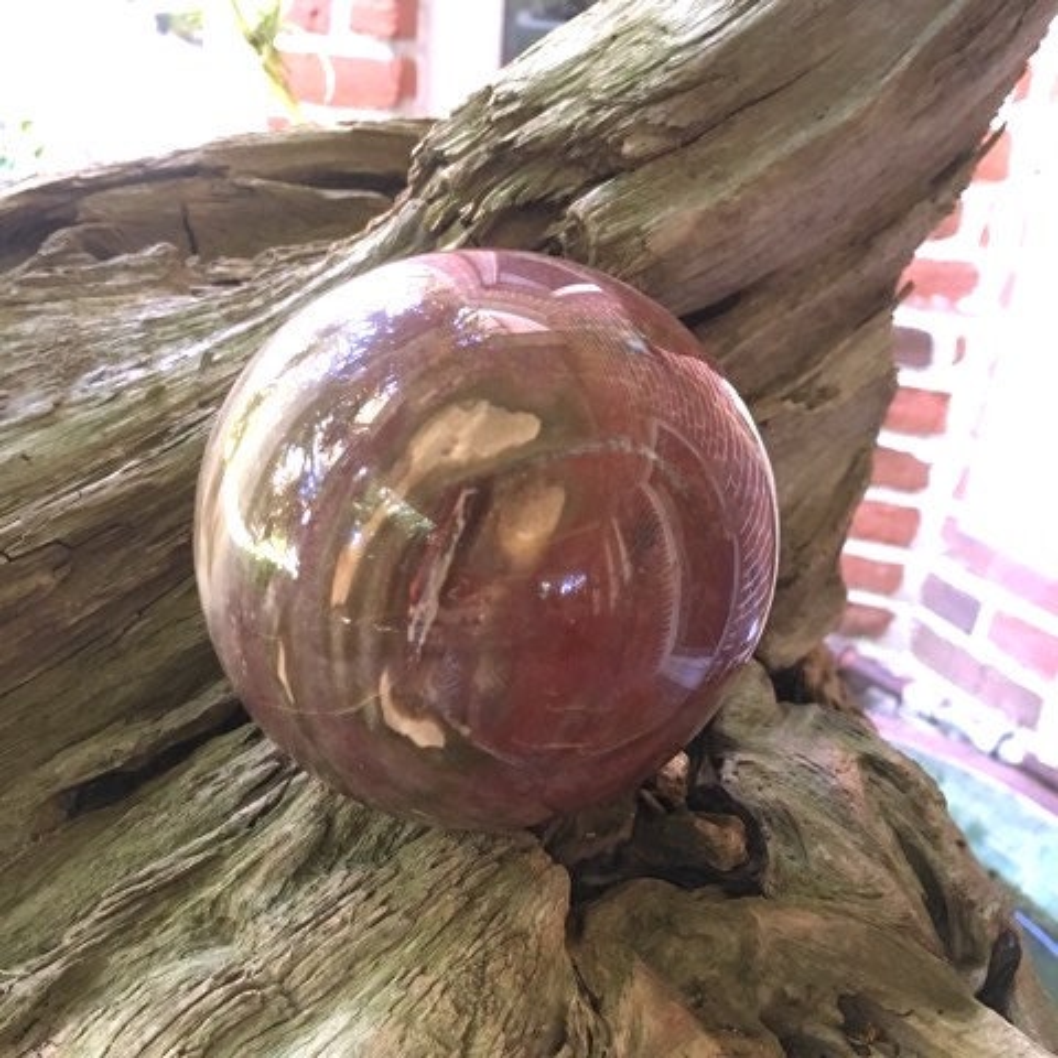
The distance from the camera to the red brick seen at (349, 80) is 2365 mm.
